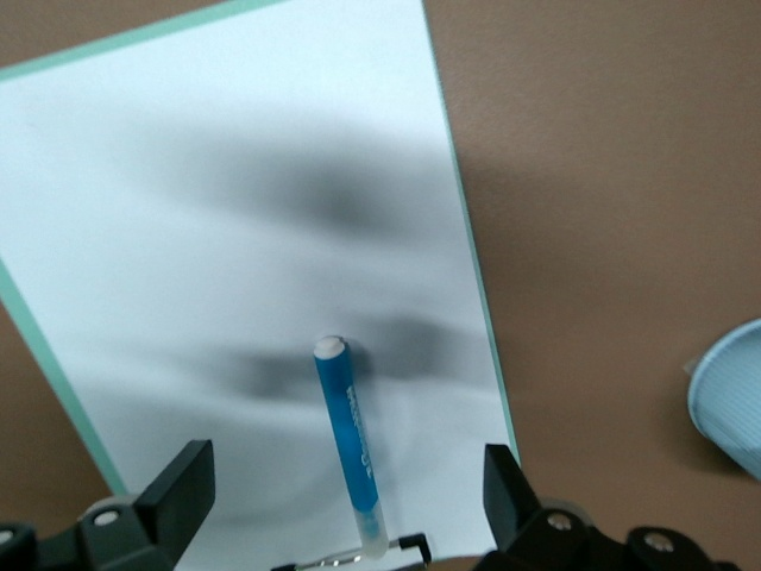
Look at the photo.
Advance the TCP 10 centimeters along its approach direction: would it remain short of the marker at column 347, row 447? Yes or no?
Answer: No.
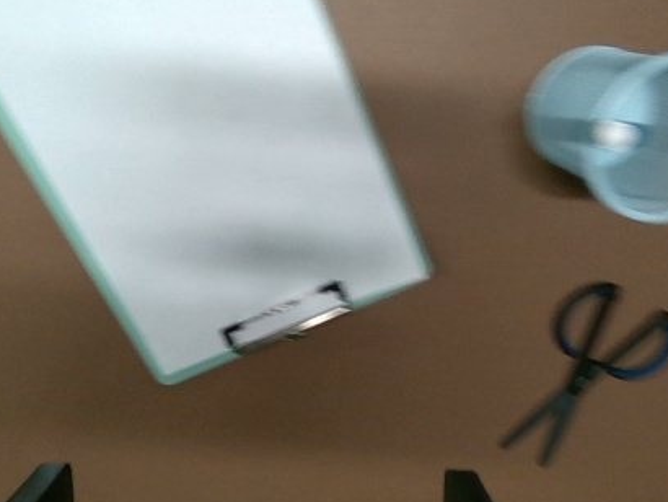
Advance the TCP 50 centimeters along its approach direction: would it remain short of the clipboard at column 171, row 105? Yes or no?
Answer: No.
